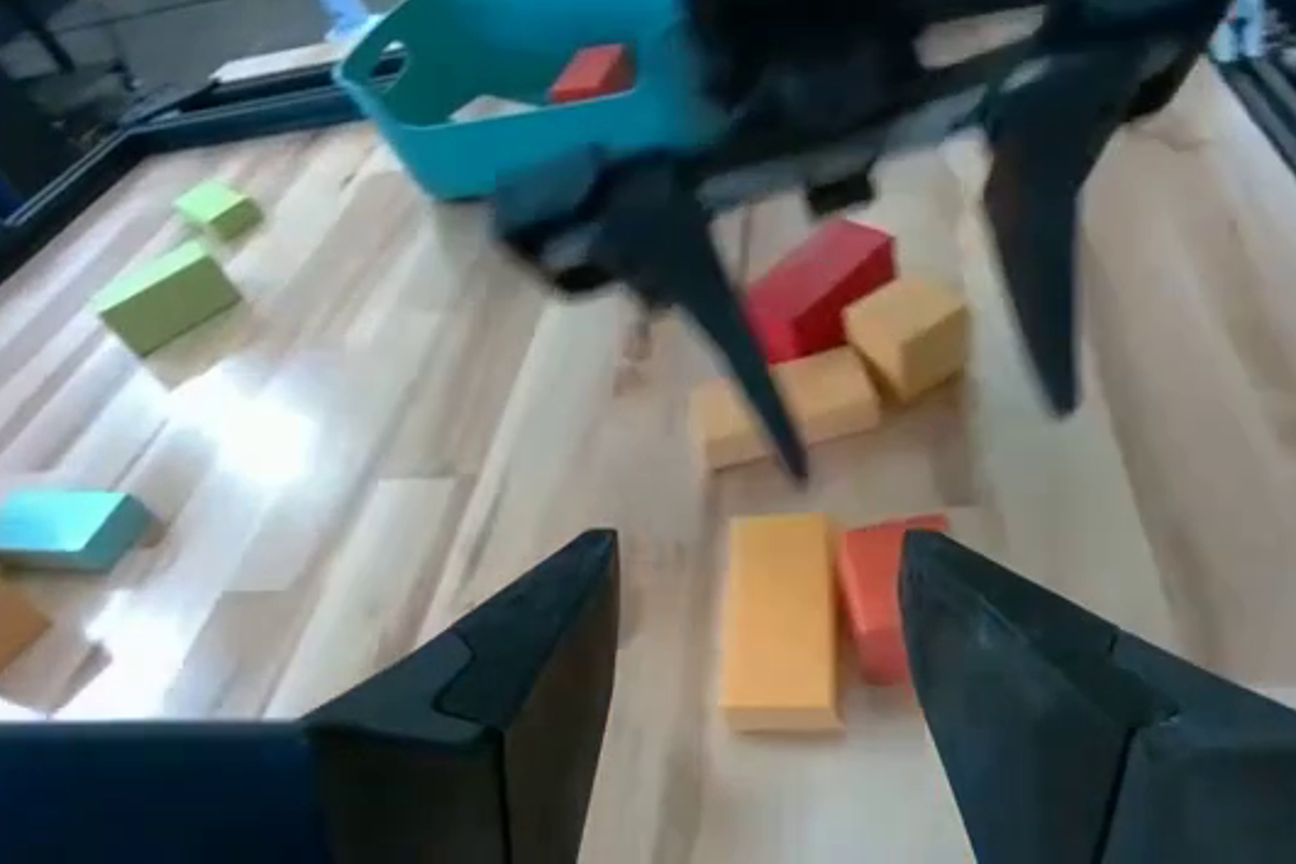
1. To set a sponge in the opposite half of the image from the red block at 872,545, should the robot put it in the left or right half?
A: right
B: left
B
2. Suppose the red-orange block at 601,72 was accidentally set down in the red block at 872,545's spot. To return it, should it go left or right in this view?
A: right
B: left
B
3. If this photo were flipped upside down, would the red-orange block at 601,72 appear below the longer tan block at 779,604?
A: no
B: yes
B
